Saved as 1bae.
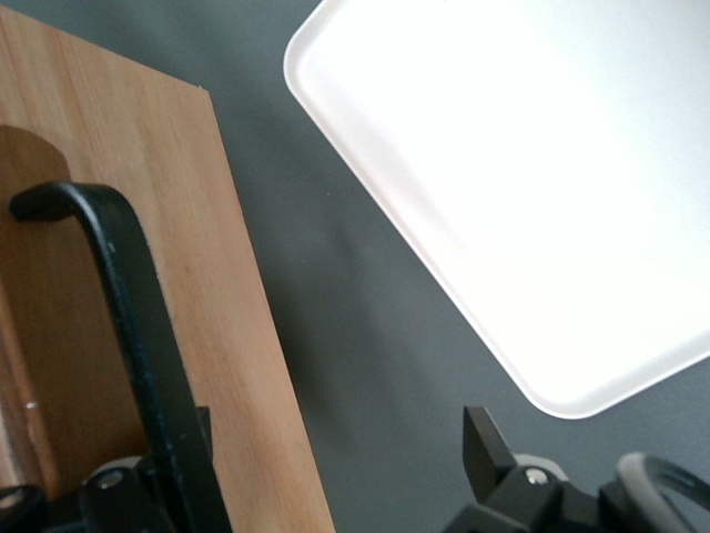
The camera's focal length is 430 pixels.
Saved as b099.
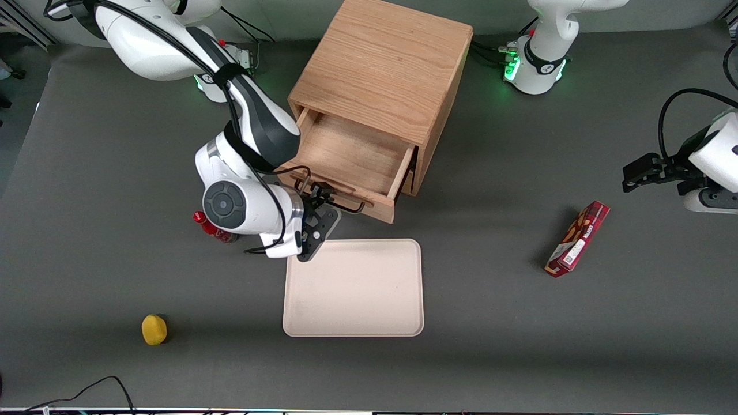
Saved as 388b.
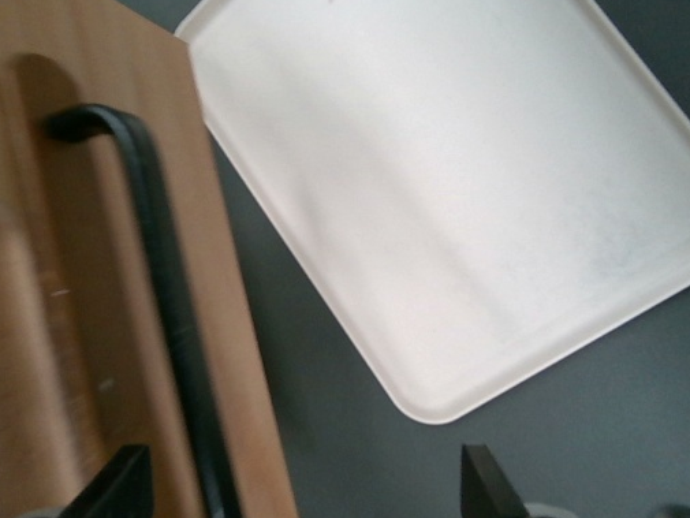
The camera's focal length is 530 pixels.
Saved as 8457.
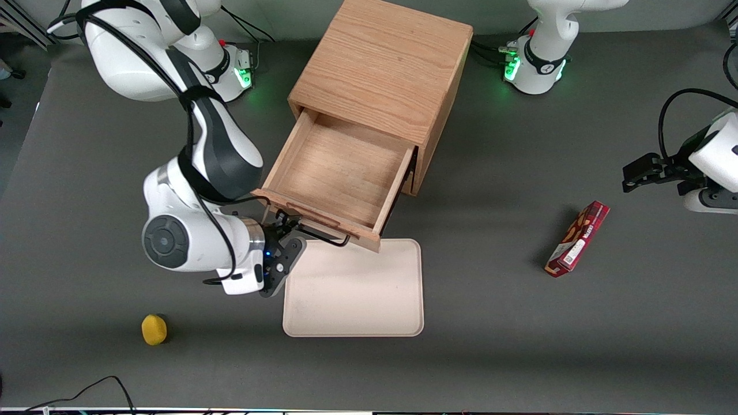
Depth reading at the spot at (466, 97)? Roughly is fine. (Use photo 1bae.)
about 33 centimeters
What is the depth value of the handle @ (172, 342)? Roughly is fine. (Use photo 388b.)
about 18 centimeters
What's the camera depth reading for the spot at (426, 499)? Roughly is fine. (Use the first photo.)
about 38 centimeters
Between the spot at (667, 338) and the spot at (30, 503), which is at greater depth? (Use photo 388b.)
the spot at (667, 338)
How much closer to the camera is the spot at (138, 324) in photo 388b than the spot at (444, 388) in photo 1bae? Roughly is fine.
17 centimeters
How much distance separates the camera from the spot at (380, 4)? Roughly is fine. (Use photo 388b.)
about 39 centimeters
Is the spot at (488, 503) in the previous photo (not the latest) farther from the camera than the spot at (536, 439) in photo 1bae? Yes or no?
no
